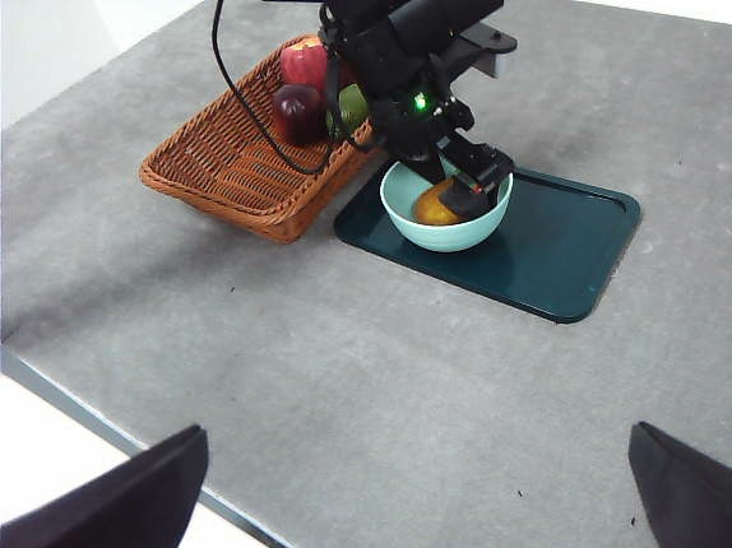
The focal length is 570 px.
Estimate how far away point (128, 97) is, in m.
0.79
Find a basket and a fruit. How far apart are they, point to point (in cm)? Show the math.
Basket: at (217, 165), depth: about 64.1 cm
Fruit: at (299, 107), depth: about 61.6 cm
Offset in the image plane: about 11.1 cm
Depth offset = 64.1 - 61.6 = 2.5 cm
Distance = sqrt(offset in the image plane^2 + depth offset^2) = sqrt(11.1^2 + 2.5^2) = 11.4 cm
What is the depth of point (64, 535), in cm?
8.1
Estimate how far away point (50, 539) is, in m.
0.08
